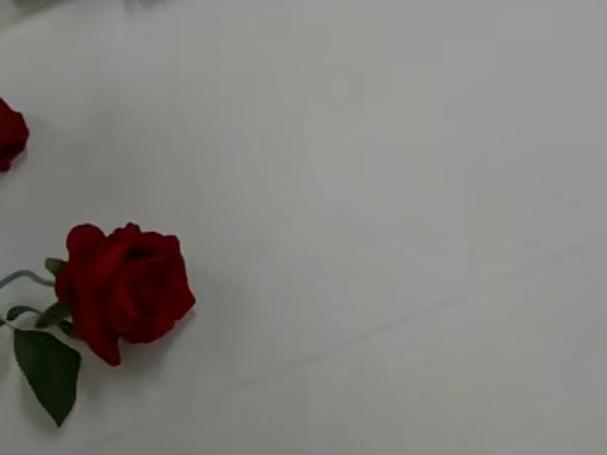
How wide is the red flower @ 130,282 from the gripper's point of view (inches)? 3.0
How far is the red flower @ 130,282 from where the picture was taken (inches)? 15.7
